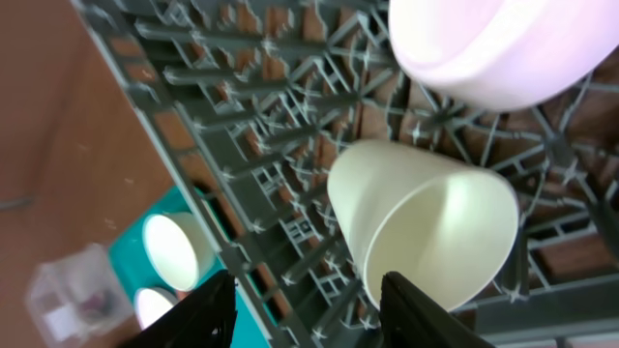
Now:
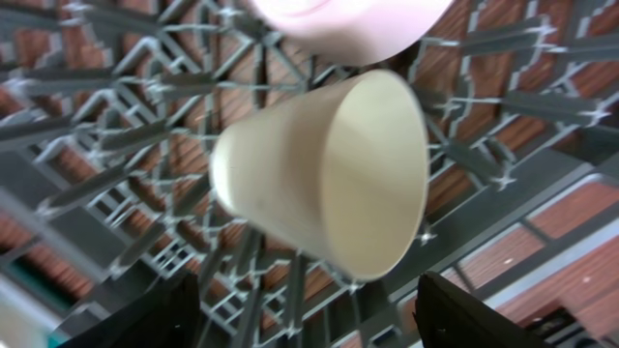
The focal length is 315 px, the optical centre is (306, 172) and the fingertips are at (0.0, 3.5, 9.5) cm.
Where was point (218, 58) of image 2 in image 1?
[367, 79]
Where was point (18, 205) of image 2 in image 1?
[215, 163]
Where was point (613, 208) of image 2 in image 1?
out of view
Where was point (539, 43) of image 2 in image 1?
out of view
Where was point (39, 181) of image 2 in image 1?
[230, 150]
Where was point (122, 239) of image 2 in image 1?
[270, 205]
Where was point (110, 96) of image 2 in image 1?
[284, 98]
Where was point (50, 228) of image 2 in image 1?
[228, 187]
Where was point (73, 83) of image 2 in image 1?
[263, 90]
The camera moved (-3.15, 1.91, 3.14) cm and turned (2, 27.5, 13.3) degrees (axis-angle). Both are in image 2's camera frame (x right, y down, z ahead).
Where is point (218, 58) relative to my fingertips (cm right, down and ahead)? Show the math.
Same point in image 1: (367, 79)
Lens distortion: small
Without the rotation = (367, 79) rotated by (-2, -27.5, -13.3) degrees = (191, 94)
Shift in y = 94 - 58 = 36 px
Pixels from centre = 94 - 172 = -78 px
Depth = (focal length × move down - pixels from centre × move ahead) / shift = (315 × 1.91 - (-78) × 3.14) / 36 = (601.65 - (-244.92)) / 36 = 846.57 / 36 = 23.5 cm
Right of the camera ≈ -6.7 cm
Down from the camera ≈ -8.6 cm
From the fingertips = (right, down, depth) - fingertips = (-6.7, -8.6, 23.5) - (0.0, 3.5, 9.5) = (-6.7, -12.1, 14.0) cm
Is that point where the fingertips would close? no
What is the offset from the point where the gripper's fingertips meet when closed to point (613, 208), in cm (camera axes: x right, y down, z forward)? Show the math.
Same point in image 1: out of view, so can't triangulate
Depth ≈ 16.7 cm
Right of the camera ≈ 16.5 cm
Down from the camera ≈ 1.9 cm
From the fingertips = (right, down, depth) - fingertips = (16.5, 1.9, 16.7) - (0.0, 3.5, 9.5) = (16.5, -1.6, 7.2) cm
Is that point where the fingertips would close? no
